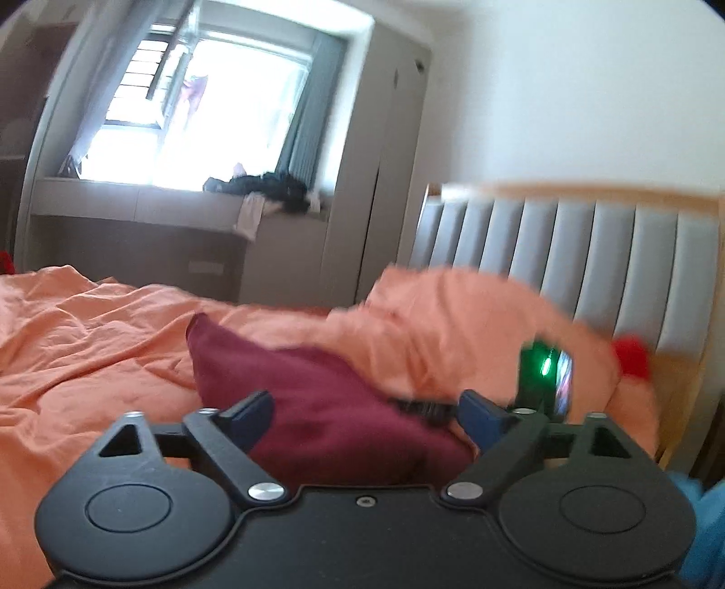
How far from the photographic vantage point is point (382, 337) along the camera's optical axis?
0.584 m

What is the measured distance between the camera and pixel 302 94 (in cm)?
214.7

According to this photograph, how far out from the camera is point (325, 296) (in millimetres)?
2134

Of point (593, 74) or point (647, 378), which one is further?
point (593, 74)

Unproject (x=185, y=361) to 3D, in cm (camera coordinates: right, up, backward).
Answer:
(-22.0, -5.8, -36.8)

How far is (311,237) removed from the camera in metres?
1.990

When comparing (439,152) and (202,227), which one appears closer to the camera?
(202,227)

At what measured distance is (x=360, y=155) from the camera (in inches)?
79.60

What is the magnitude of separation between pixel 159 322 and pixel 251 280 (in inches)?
54.81

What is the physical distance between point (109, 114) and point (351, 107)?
180.5 centimetres

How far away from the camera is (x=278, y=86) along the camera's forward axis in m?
2.341

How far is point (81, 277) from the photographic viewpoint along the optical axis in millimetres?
594

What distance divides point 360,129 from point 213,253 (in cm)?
131.1

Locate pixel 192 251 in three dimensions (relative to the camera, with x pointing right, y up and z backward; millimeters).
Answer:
(-1196, 429, -2097)

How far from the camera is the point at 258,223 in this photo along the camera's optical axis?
173.5 centimetres

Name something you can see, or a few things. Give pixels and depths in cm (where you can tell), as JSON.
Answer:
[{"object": "orange bedsheet", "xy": [91, 345], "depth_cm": 37.4}, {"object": "maroon garment", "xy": [317, 417]}]

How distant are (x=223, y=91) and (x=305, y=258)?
1.702 metres

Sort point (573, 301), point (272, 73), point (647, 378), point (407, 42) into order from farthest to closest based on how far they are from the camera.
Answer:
point (272, 73) > point (407, 42) > point (573, 301) > point (647, 378)
